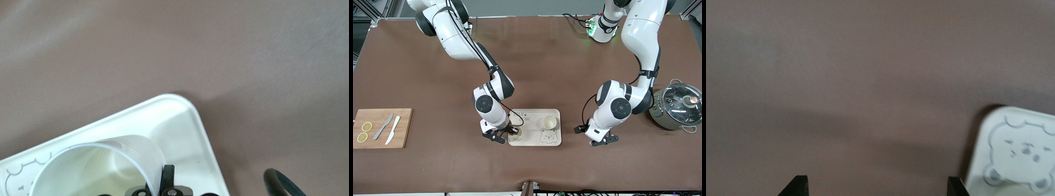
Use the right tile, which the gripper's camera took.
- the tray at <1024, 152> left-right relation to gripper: right
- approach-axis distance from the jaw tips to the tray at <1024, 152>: 12.7 centimeters
